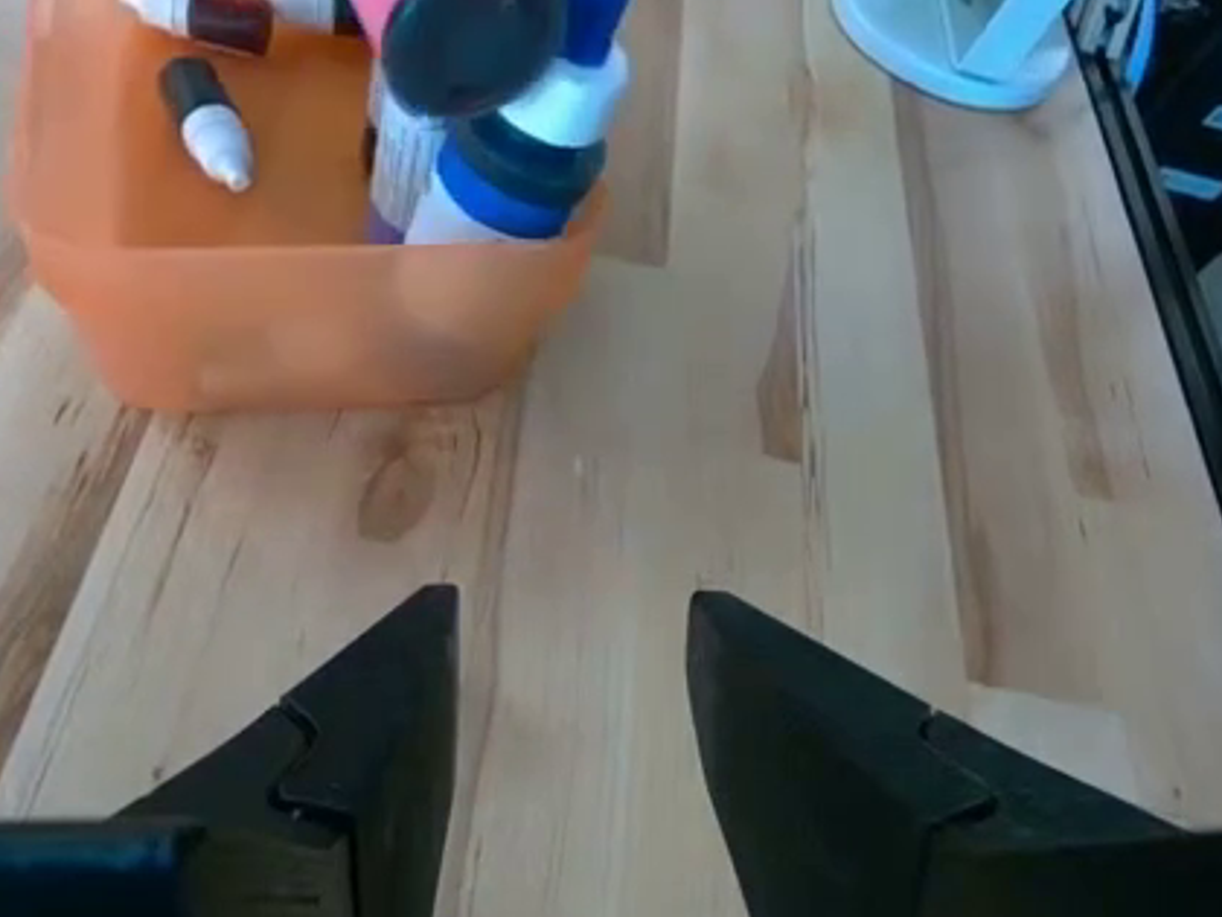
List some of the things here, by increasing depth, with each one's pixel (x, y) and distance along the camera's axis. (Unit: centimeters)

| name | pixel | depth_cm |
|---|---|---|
| white glue bottle | [402, 147] | 23.5 |
| white glue bottle | [213, 132] | 27.7 |

